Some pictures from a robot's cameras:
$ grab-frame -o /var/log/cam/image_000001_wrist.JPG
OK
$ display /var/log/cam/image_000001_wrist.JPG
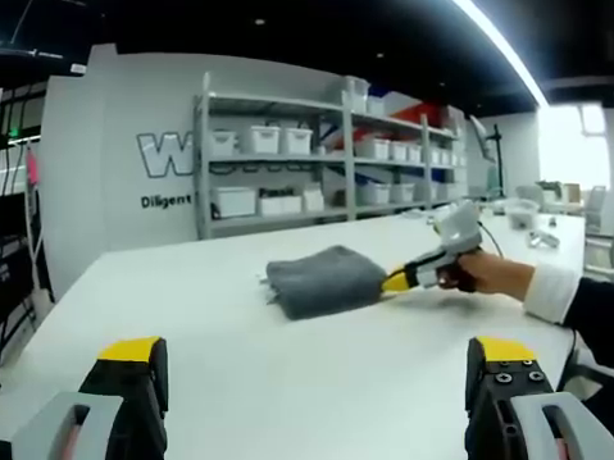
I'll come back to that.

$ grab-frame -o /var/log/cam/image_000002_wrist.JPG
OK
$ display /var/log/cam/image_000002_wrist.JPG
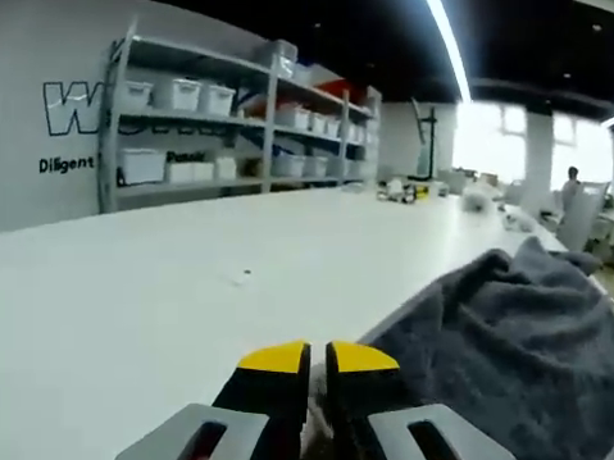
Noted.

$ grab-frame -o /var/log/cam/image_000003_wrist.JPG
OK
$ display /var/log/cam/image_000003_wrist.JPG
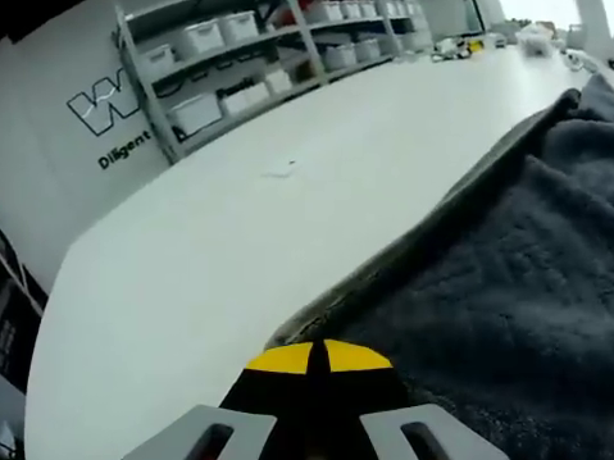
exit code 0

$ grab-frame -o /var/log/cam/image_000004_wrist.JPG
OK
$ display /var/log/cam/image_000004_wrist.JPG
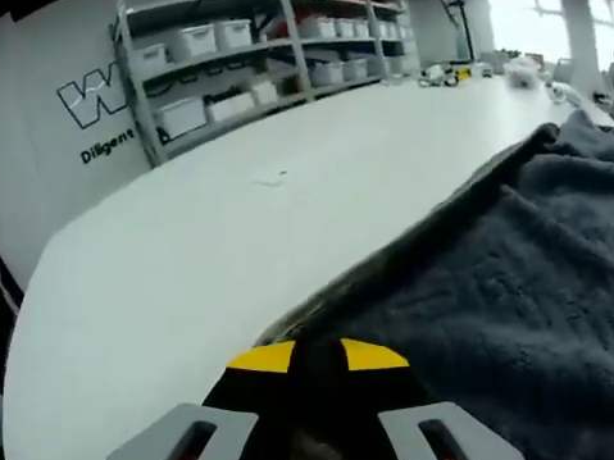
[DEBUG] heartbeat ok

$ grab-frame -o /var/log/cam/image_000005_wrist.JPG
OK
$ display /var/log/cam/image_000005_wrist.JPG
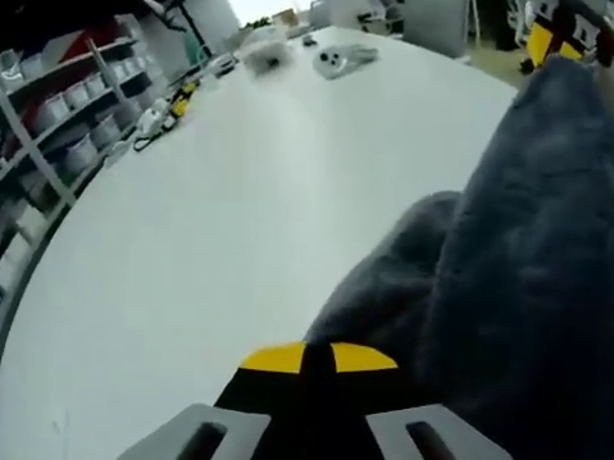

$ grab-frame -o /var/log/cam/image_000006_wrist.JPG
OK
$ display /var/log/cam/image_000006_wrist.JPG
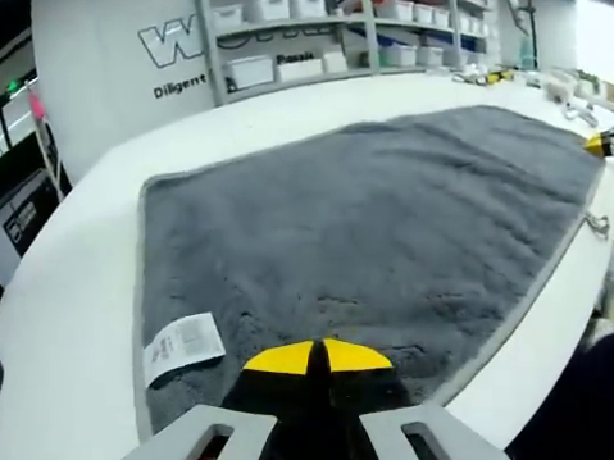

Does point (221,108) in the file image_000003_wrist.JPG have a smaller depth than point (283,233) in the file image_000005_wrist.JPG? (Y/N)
N.
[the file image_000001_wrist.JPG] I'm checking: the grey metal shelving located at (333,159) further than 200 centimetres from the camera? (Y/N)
Y.
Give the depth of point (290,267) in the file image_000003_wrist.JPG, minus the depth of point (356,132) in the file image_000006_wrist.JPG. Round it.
-19 centimetres.
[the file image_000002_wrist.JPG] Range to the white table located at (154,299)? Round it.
Around 27 centimetres.
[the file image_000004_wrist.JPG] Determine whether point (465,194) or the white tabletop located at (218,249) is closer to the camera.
Point (465,194).
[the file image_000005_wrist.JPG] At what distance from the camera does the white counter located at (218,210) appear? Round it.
Around 26 centimetres.
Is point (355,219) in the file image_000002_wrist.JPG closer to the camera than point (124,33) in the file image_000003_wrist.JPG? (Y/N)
Y.
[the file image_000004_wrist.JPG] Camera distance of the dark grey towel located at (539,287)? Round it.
Around 12 centimetres.
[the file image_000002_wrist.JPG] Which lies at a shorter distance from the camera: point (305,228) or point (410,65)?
Point (305,228).
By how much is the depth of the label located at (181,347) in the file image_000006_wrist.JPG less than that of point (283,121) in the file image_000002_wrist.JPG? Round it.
282 centimetres.
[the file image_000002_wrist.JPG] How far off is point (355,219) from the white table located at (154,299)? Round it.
Around 58 centimetres.
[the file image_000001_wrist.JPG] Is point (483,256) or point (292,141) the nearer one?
Point (483,256).
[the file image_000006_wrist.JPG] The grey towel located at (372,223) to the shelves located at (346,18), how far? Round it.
Around 254 centimetres.
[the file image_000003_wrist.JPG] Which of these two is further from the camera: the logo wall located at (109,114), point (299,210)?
The logo wall located at (109,114).
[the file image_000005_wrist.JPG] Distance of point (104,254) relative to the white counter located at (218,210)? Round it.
Around 23 centimetres.
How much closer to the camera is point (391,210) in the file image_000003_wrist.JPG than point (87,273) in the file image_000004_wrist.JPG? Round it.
8 centimetres.
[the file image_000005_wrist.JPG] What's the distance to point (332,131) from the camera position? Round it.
Around 29 centimetres.
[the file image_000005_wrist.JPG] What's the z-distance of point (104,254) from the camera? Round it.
Around 32 centimetres.
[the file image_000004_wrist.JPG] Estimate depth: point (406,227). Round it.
Around 20 centimetres.
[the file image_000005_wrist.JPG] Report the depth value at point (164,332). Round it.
Around 18 centimetres.
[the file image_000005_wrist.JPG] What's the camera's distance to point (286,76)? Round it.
Around 57 centimetres.
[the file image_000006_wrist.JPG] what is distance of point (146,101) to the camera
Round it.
Around 204 centimetres.
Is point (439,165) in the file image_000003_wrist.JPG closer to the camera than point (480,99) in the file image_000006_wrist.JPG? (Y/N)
Y.
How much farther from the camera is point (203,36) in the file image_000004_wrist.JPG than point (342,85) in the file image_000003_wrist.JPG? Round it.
60 centimetres.
